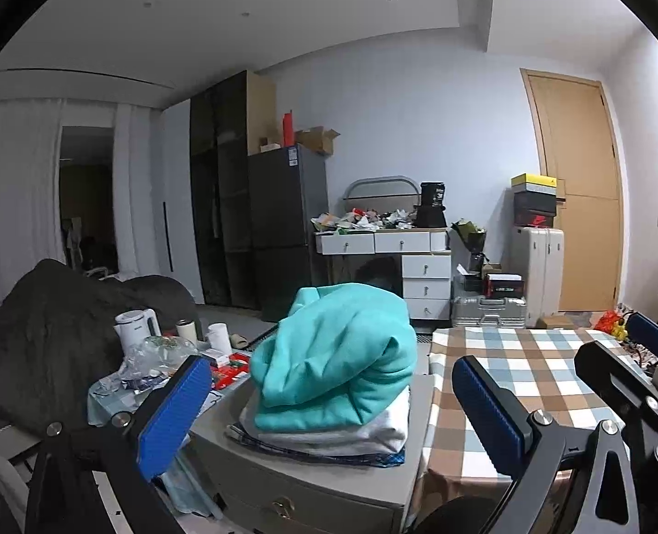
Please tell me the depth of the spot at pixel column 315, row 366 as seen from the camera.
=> 10 inches
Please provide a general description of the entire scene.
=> The photo shows a cluttered room with white walls, in which folded fabric items are stacked on a small cabinet in the foreground. A table with a checked cloth stands to the right, while a dark draped mass and a small table of assorted items are on the left. Drawers, suitcases, a dark refrigerator-like appliance and a door are visible in the background, and black and blue gripper parts appear at the lower edges.
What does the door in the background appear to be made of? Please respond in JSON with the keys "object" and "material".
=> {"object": "door", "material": "wood"}
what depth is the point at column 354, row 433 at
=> 10 inches
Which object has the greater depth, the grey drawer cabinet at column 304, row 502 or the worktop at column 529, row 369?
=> the worktop
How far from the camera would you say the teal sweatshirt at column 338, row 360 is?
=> 10 inches
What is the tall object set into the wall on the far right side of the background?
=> A wooden door.
